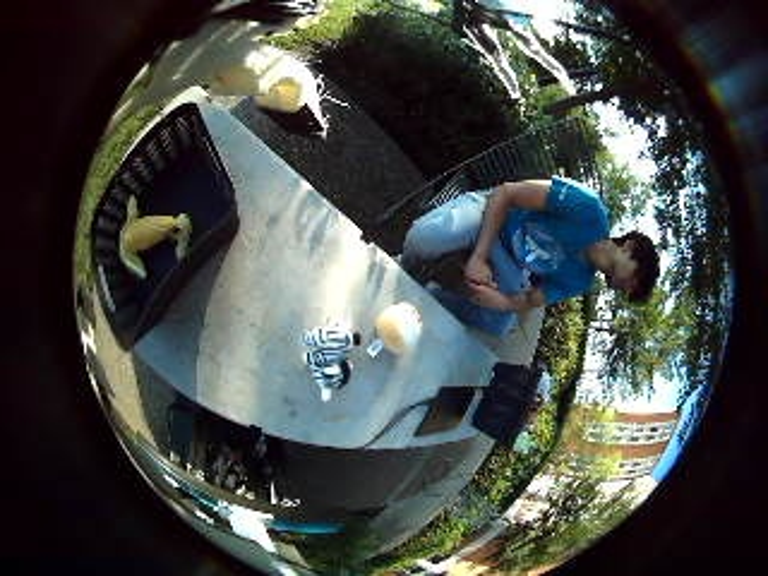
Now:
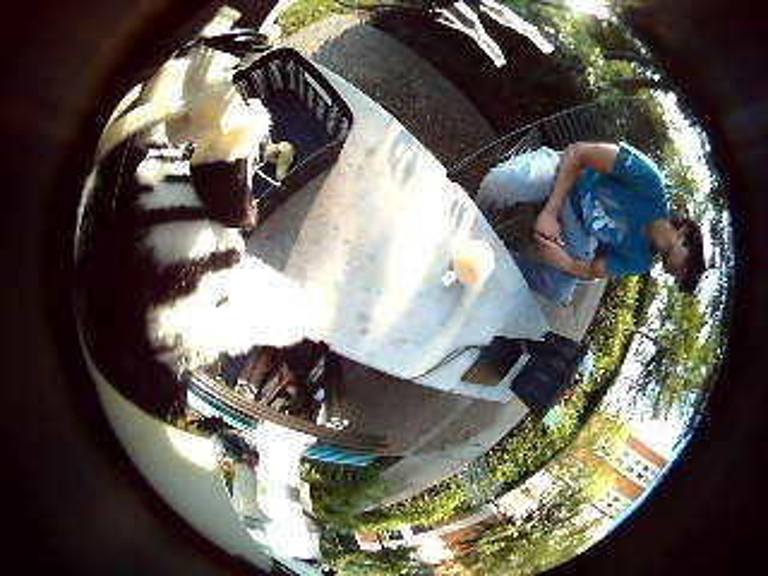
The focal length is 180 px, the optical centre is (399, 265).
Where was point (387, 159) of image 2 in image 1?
[292, 227]
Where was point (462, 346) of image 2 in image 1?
[406, 407]
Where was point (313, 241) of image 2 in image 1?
[218, 326]
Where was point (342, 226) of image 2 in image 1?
[246, 309]
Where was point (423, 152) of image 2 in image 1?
[333, 213]
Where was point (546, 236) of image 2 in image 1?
[476, 282]
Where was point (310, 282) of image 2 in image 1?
[224, 369]
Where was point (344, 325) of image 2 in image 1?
[268, 410]
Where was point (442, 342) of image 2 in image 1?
[383, 409]
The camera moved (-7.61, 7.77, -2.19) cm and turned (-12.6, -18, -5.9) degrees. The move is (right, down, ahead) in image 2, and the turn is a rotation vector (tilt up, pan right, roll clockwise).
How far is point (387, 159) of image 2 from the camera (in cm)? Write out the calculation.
In image 1: (292, 227)
Lens distortion: too large to triangulate
Depth by eye ≈ 40.6 cm
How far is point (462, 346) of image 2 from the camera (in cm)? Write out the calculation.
In image 1: (406, 407)
Lens distortion: too large to triangulate
Depth by eye ≈ 62.8 cm
